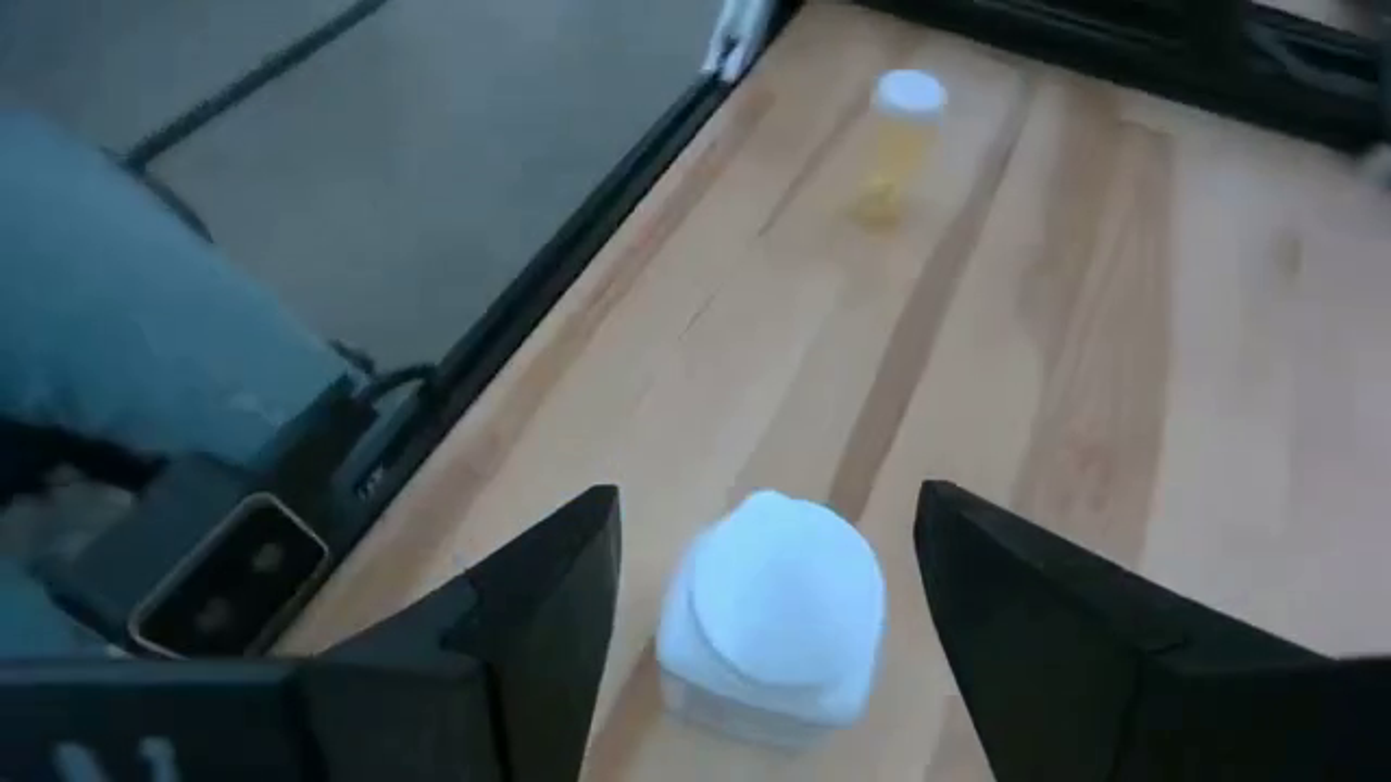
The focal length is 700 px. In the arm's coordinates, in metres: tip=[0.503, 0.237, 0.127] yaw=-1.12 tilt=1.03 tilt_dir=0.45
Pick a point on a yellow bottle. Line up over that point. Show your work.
Yellow bottle: at (909, 96)
Spot straight below the gripper: (755, 606)
Error right in the picture ≈ 0.068 m
Error up in the picture ≈ 0.206 m
Picture right, in the arm's axes = (cos(yaw), sin(yaw)) = (cos(-1.12), sin(-1.12)) = (0.436, -0.900)
Picture up, in the arm's axes = (-sin(yaw), cos(yaw)) = (0.900, 0.436)
Move = error right * picture right + error up * picture up = 0.068 * (0.436, -0.900) + 0.206 * (0.900, 0.436) = (0.215, 0.029) m
New position = tip + move = (0.503, 0.237) + (0.215, 0.029) = (0.718, 0.266) m
Length of the move = sqrt(0.215^2 + 0.029^2) = 0.217 m
Lined up to begin with (within 0.02 m)? 0.217 >= 0.02, so no
